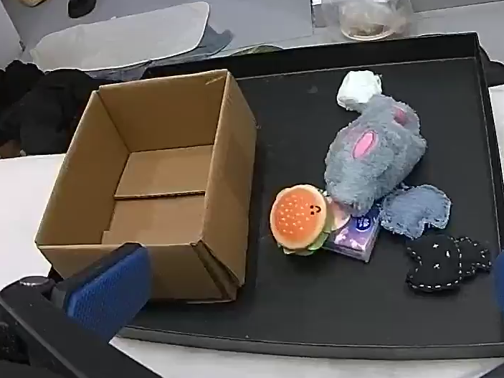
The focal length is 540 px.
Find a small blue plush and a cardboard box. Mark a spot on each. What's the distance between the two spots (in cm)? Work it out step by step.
Small blue plush: at (372, 153), depth ≈ 41.3 cm
Cardboard box: at (157, 166), depth ≈ 52.3 cm
Difference across the image ≈ 20.7 cm
Depth difference = 52.3 - 41.3 = 11.0 cm
Distance = sqrt(difference across the image^2 + depth difference^2) = sqrt(20.7^2 + 11.0^2) = 23.4 cm
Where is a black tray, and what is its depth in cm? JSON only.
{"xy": [328, 305], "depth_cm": 39.6}
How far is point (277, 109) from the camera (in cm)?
56.5
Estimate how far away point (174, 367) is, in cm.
37.2
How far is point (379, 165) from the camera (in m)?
0.408
